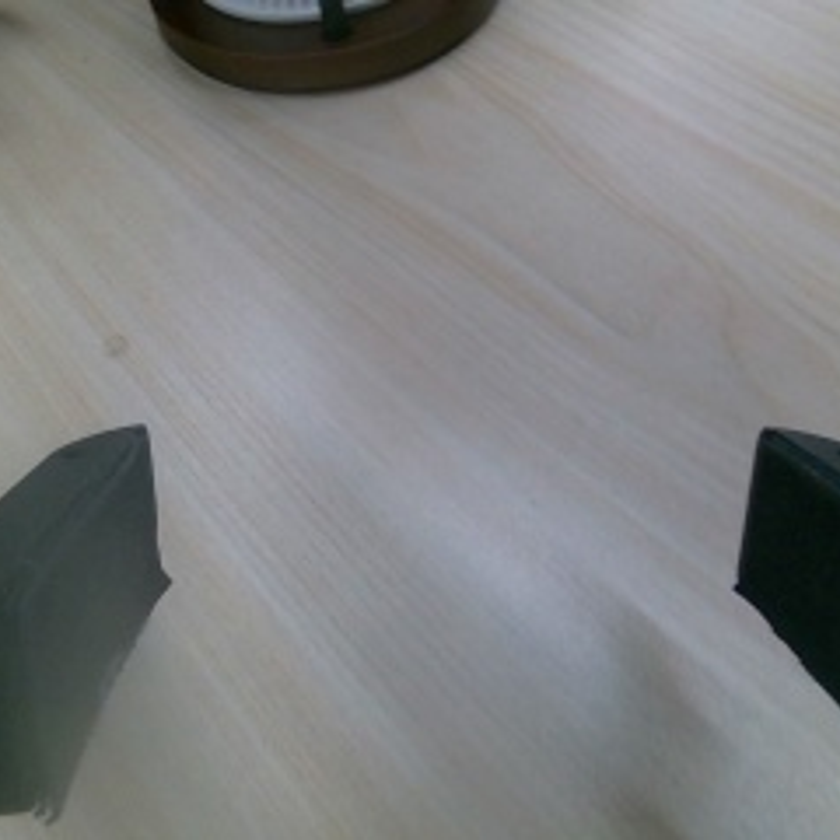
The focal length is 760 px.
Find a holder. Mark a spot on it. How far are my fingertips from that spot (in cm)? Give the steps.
Where the fingertips would meet: pixel (440, 463), depth ≈ 11.2 cm
Holder: pixel (316, 54), depth ≈ 19.8 cm
Ahead = object depth - fingertip depth = 19.8 - 11.2 = 8.6 cm
Right of the fingertips ≈ -2.5 cm
Down from the fingertips ≈ -10.2 cm
Straight-line distance = sqrt(ahead^2 + right^2 + down^2) = sqrt(8.6^2 + (-2.5)^2 + (-10.2)^2) = 13.6 cm
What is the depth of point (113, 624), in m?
0.082
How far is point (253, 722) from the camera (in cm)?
12.7
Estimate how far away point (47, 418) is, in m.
0.162
